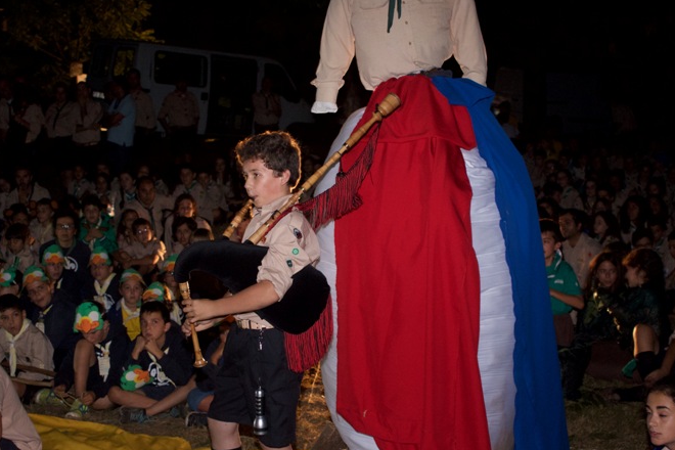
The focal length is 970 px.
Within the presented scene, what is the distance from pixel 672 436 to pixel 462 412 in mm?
878

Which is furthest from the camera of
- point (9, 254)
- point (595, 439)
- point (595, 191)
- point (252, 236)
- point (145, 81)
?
point (145, 81)

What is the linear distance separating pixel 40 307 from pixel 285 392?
3.71 m

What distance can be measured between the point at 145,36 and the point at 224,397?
62.4ft

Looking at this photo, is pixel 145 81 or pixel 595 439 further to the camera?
pixel 145 81

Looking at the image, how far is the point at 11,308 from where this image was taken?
6629 millimetres

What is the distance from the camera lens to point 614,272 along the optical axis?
23.5 feet

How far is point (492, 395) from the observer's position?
4.33m

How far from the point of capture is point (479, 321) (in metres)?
4.26

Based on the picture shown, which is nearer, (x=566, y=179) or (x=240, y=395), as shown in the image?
(x=240, y=395)

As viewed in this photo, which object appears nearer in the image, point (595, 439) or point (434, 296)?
point (434, 296)

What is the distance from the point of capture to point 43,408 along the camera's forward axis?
649 centimetres

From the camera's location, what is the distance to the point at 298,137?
16.0 m

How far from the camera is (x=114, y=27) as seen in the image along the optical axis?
70.2 ft

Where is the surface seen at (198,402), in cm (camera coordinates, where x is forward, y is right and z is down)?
(609, -88, 113)

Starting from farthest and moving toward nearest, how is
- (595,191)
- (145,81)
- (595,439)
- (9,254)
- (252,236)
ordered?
1. (145,81)
2. (595,191)
3. (9,254)
4. (595,439)
5. (252,236)

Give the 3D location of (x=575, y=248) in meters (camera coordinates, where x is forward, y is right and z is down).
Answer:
(8.44, 2.05, 0.20)

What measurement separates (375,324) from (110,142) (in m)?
9.67

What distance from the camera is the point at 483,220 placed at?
14.3 feet

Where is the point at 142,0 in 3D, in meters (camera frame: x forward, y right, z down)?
(23.75, -4.79, -5.52)

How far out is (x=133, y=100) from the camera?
45.1 feet

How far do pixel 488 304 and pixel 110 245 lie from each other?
18.8 feet

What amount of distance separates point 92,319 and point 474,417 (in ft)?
10.7
